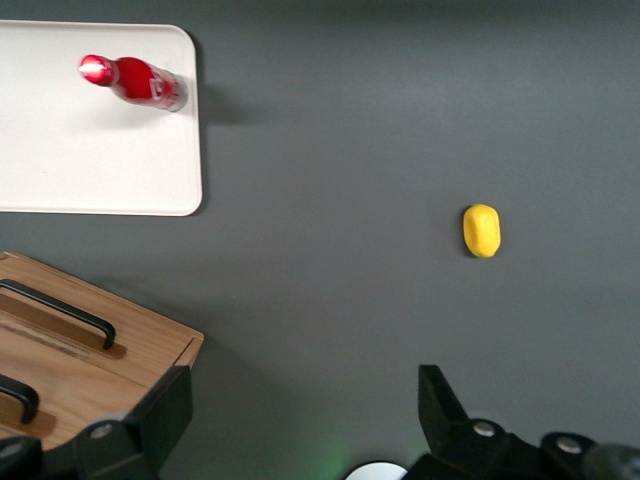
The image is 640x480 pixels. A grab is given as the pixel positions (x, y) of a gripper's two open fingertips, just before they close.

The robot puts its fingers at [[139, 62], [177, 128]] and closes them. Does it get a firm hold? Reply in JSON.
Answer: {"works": false, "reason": "misses"}

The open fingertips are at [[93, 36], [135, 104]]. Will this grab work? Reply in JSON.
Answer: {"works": true}

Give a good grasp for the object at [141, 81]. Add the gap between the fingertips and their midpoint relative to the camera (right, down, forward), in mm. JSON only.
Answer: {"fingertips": [[114, 100], [122, 53]], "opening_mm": 49, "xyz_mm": [-219, -173, 404]}

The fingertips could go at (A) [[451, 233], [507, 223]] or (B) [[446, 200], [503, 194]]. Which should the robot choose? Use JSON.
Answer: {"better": "A", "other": "misses"}

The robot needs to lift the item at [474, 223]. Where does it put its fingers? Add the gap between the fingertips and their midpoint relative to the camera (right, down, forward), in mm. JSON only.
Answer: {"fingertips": [[467, 256], [492, 202]], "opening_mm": 90, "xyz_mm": [235, -16, 583]}

